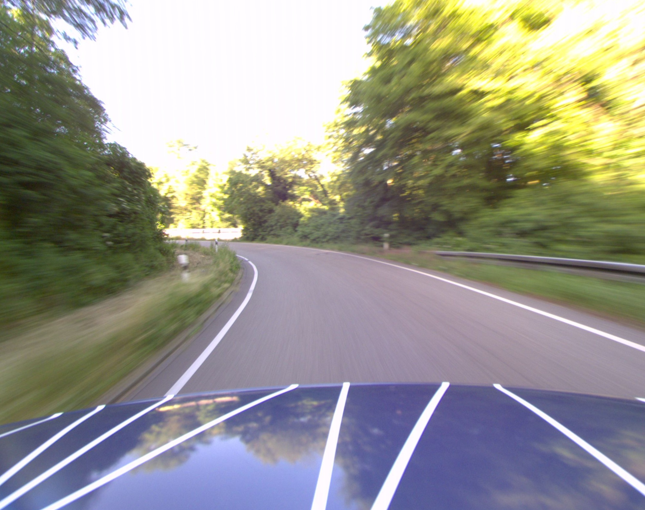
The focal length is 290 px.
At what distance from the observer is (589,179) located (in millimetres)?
8056

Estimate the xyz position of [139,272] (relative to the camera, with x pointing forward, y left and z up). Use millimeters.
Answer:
(12133, 6984, -613)

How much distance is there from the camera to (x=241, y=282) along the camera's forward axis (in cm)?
1096

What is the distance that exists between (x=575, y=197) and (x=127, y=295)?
1399 cm

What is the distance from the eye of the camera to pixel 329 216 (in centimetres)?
2500

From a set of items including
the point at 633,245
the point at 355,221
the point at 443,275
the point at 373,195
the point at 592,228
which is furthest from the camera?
the point at 355,221

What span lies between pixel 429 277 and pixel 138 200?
13.3 metres

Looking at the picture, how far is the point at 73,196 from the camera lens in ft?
30.0

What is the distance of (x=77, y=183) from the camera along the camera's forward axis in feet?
26.4

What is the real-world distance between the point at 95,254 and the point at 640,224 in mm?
14491

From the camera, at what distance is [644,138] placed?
7284mm

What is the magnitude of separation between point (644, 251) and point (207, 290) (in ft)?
34.1

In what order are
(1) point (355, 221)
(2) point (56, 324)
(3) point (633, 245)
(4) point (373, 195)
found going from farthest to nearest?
(1) point (355, 221), (4) point (373, 195), (2) point (56, 324), (3) point (633, 245)

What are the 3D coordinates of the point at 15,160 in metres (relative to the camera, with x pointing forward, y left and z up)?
(7.04, 6.75, 2.13)

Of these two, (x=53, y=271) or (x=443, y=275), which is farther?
(x=443, y=275)

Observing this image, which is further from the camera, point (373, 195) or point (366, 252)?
point (373, 195)

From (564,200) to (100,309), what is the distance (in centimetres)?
1295

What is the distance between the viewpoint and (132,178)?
47.1 feet

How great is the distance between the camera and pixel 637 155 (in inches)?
287

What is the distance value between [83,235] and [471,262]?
1304 centimetres

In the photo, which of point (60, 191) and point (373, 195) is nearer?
point (60, 191)

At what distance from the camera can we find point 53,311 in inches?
289

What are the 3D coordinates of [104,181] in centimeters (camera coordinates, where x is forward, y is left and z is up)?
(1289, 894, 312)
